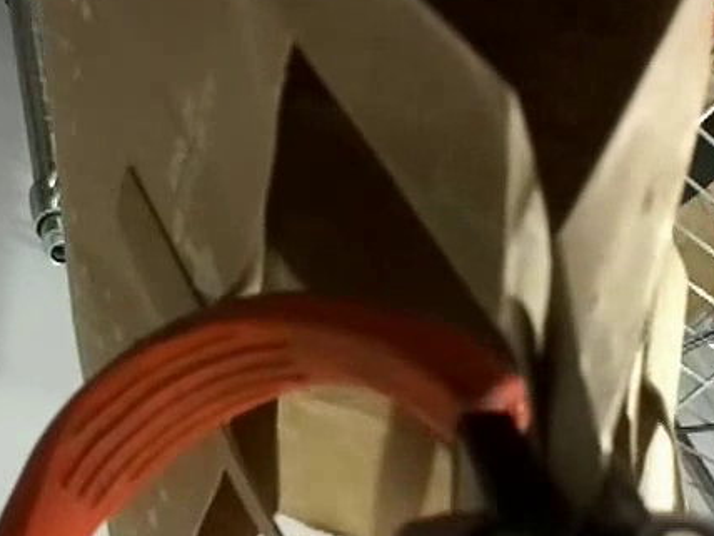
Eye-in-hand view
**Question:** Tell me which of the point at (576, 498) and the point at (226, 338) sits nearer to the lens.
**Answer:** Pretty sure it's the point at (576, 498).

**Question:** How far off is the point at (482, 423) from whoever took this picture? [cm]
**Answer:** Depth: 15.5 centimeters.

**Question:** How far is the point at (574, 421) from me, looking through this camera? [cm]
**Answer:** That's 15.1 centimeters.

